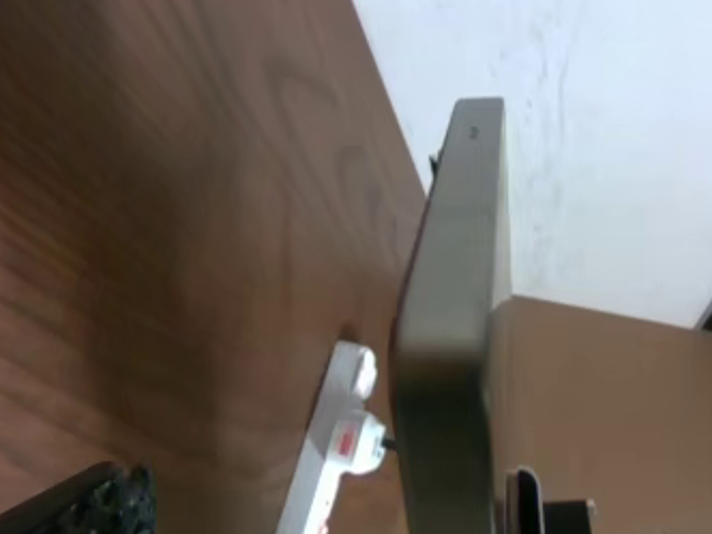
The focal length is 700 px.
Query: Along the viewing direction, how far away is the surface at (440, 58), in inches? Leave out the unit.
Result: 21.9
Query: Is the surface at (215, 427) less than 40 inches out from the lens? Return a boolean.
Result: true
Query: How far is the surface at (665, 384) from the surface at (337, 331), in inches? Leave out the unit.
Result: 21.2
